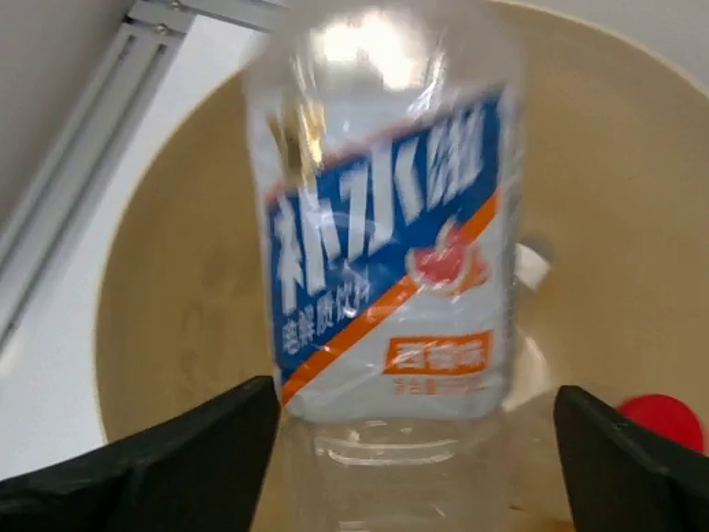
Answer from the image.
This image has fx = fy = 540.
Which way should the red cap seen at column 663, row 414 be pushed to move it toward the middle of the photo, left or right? Left
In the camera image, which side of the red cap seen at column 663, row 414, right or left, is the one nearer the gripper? Left
